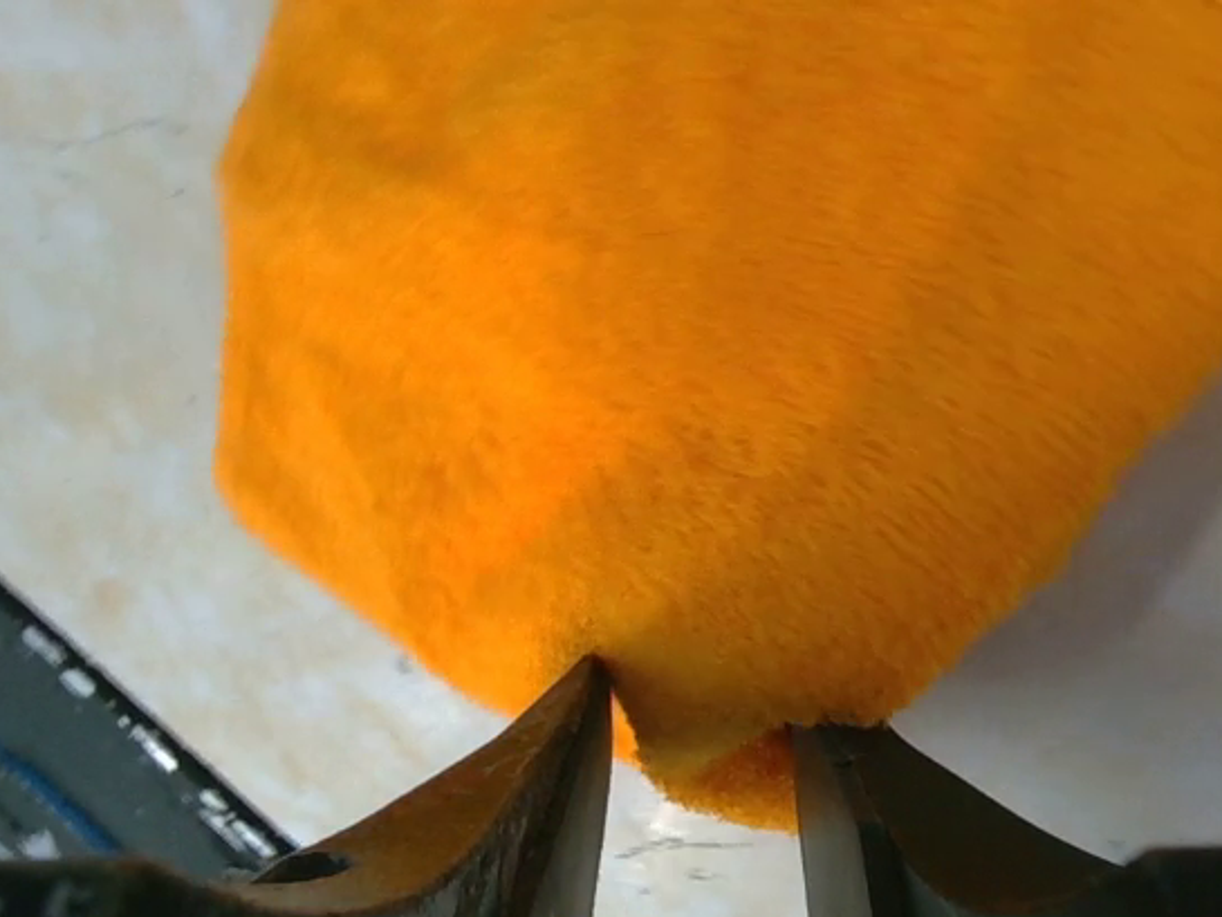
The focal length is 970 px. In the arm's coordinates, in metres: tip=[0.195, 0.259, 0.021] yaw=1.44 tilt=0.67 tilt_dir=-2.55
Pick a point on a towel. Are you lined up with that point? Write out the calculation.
Towel: at (741, 292)
Going straight down, the gripper lands at: (706, 678)
Offset right in the image ≈ 0.006 m
Offset up in the image ≈ 0.058 m
Image right, in the arm's axes = (cos(yaw), sin(yaw)) = (cos(1.44), sin(1.44)) = (0.130, 0.991)
Image up, in the arm's axes = (-sin(yaw), cos(yaw)) = (-0.991, 0.130)
Move = offset right · image right + offset up · image up = 0.006 · (0.130, 0.991) + 0.058 · (-0.991, 0.130) = (-0.057, 0.013) m
Goal = tip + move = (0.195, 0.259) + (-0.057, 0.013) = (0.138, 0.272) m
Length of the move = √((-0.057)² + 0.013²) = 0.058 m
Lined up (within 0.02 m)? 0.058 ≥ 0.02, so no
